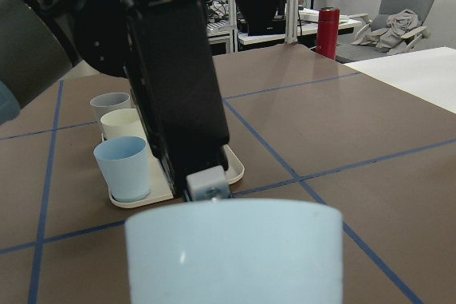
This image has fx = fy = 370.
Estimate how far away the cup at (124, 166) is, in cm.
56.6
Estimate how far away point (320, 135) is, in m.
0.71
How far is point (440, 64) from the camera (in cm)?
131.0
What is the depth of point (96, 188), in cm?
61.3
